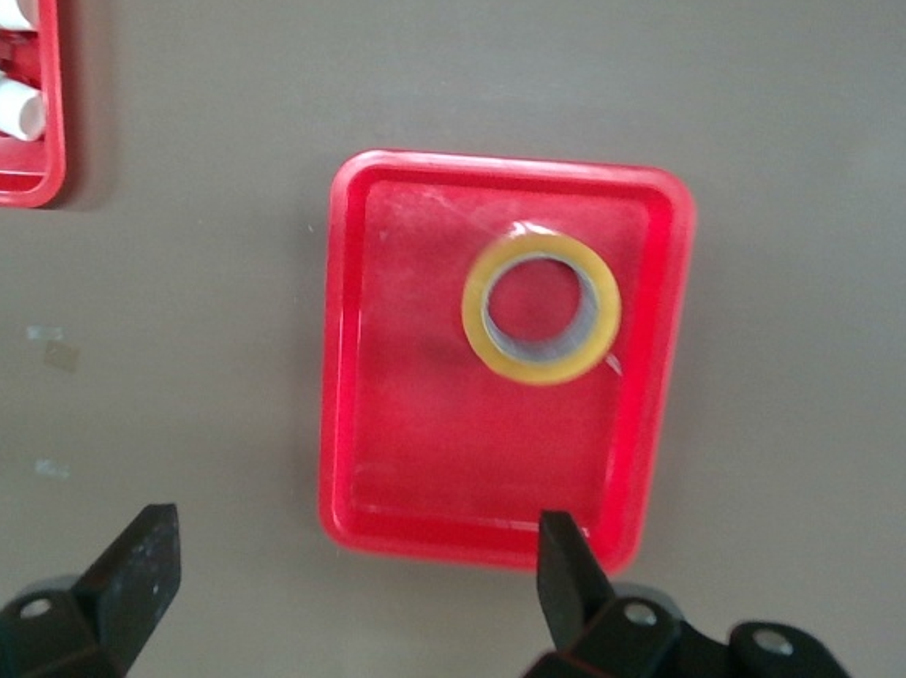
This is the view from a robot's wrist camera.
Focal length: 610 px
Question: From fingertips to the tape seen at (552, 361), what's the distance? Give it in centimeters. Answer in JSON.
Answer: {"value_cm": 32}

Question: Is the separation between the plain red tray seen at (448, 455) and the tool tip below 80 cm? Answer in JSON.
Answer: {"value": true}

